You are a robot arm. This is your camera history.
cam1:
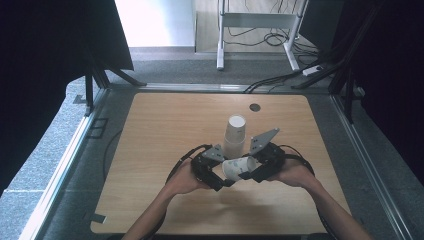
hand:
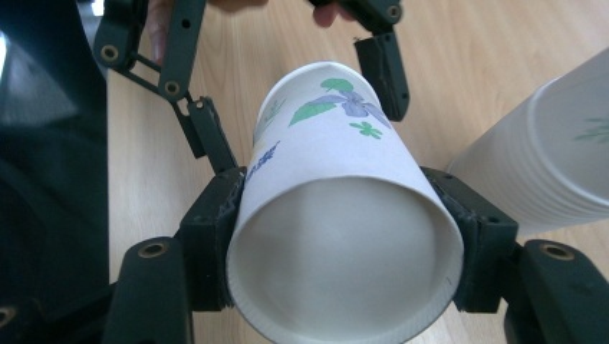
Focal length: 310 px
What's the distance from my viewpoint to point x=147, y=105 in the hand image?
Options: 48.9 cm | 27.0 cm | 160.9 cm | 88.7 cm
27.0 cm
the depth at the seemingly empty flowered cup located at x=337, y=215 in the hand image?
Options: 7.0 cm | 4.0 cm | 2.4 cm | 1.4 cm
7.0 cm
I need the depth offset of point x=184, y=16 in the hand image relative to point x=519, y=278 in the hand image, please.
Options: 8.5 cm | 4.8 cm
4.8 cm
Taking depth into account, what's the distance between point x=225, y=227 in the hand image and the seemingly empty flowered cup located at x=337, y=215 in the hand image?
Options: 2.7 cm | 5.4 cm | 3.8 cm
2.7 cm
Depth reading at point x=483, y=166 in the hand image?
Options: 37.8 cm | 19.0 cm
19.0 cm
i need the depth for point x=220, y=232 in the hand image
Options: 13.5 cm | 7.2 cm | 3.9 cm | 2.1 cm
7.2 cm
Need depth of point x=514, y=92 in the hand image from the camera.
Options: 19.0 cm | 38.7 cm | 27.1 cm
27.1 cm
